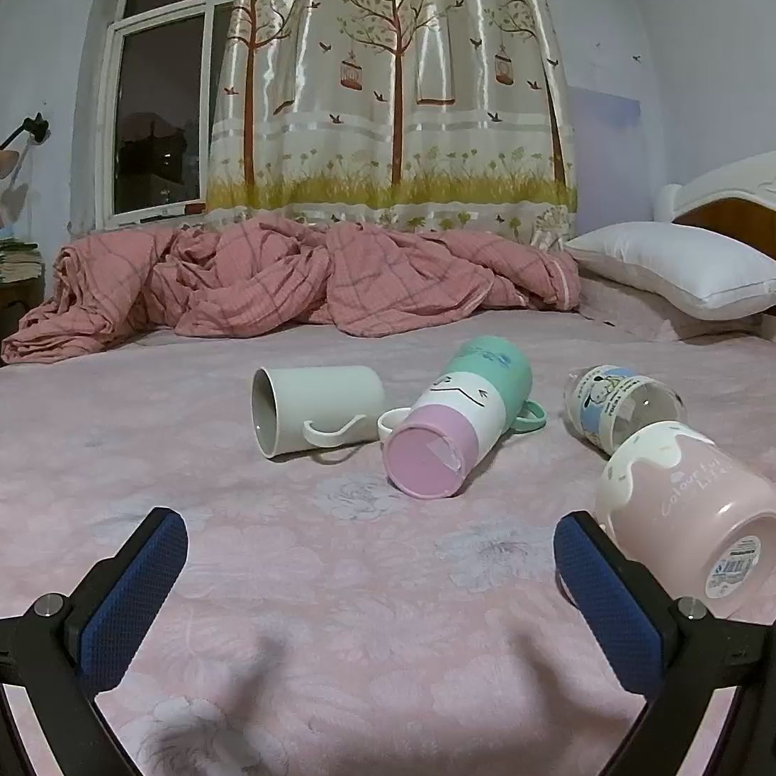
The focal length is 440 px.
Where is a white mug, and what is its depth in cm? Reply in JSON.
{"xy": [300, 407], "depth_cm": 36.6}
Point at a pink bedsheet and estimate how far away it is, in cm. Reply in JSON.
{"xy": [256, 276], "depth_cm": 99.4}
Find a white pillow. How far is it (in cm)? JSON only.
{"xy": [709, 276], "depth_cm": 67.8}
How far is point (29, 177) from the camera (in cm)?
122.5
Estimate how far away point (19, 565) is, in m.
0.20
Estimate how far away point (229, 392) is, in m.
0.57
